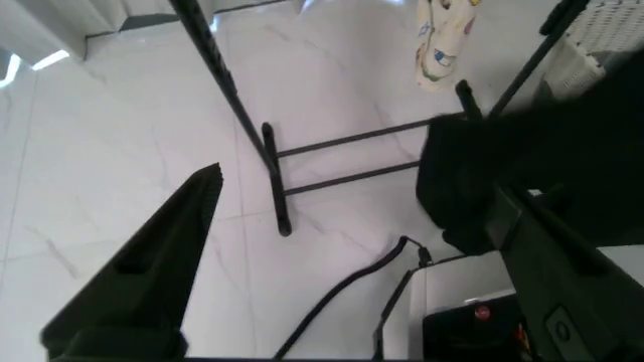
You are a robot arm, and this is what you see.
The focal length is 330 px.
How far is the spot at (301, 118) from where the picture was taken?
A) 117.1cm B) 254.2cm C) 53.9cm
A

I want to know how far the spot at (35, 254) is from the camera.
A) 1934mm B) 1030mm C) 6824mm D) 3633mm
B

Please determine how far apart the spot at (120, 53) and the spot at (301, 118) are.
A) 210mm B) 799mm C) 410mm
B

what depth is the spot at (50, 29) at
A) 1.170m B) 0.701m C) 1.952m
A

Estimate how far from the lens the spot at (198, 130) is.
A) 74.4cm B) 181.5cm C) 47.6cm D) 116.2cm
D

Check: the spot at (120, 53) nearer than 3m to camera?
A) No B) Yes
B

